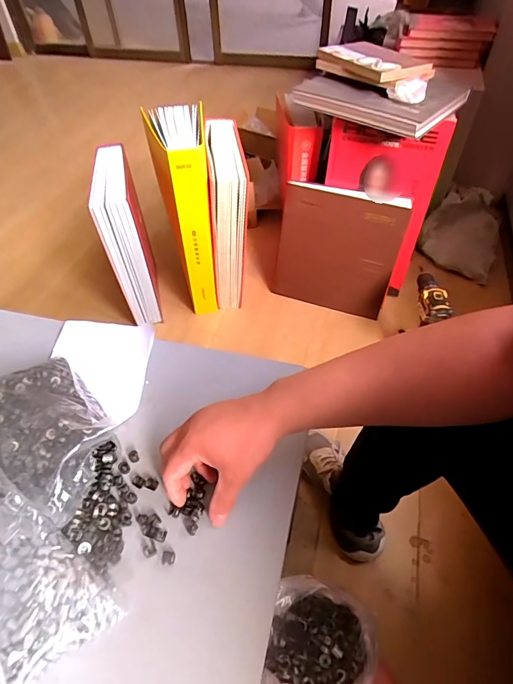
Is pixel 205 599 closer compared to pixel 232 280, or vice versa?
pixel 205 599

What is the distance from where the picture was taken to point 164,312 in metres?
1.224

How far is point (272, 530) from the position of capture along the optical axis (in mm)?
439

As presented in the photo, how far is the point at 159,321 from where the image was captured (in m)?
1.219

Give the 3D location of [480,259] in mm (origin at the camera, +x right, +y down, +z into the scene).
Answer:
(753, -277, 1346)

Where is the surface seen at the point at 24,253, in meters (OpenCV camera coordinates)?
(-0.952, -0.365, 1.646)

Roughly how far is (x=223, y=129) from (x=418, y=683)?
51.06 inches

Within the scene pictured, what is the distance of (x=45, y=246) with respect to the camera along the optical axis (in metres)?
1.613

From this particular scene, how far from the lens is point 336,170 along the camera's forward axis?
1202 millimetres

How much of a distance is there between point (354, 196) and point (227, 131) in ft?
1.297

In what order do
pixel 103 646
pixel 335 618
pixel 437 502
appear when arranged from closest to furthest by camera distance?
pixel 103 646 < pixel 335 618 < pixel 437 502

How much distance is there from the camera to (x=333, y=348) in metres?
1.220

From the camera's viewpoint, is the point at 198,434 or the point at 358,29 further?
the point at 358,29

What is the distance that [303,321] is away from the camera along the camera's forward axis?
4.162 feet

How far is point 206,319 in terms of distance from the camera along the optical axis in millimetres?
1273

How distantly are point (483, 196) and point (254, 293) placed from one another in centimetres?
87.4

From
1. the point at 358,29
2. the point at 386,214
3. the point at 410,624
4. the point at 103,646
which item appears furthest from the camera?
the point at 358,29

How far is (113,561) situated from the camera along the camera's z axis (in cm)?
40.4

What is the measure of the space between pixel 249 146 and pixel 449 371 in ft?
5.604

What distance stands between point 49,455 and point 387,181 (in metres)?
1.001

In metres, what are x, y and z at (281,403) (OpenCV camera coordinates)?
(0.025, 0.059, 0.388)

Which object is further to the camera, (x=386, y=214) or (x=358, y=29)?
(x=358, y=29)

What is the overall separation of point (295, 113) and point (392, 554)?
1.208 meters
